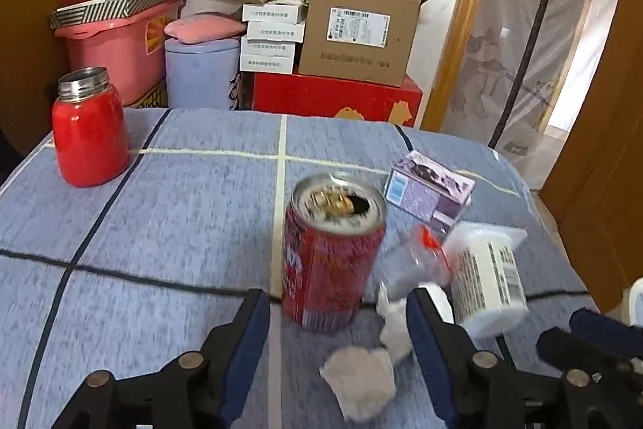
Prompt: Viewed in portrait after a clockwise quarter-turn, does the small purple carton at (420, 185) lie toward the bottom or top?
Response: bottom

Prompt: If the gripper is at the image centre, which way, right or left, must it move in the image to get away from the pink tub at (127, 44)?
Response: right

